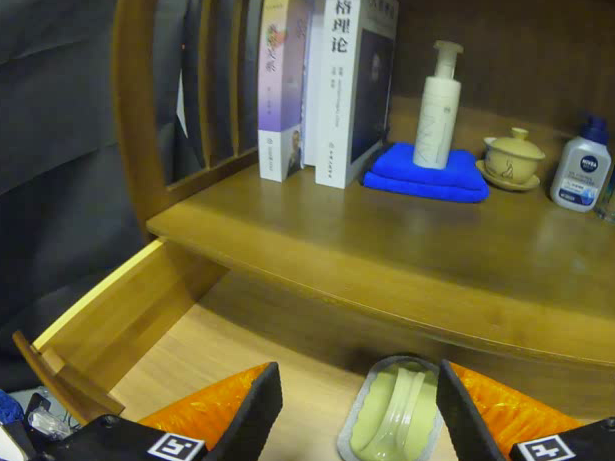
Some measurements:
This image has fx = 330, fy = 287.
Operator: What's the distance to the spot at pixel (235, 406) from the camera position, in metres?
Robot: 0.100 metres.
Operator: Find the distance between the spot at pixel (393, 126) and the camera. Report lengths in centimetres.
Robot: 45.1 centimetres.
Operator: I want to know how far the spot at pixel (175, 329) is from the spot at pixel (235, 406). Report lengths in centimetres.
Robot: 24.9 centimetres.
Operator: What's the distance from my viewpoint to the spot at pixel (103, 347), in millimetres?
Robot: 236 millimetres.
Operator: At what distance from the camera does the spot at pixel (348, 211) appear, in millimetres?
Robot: 303 millimetres.
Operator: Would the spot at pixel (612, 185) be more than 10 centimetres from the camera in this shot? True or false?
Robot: True.
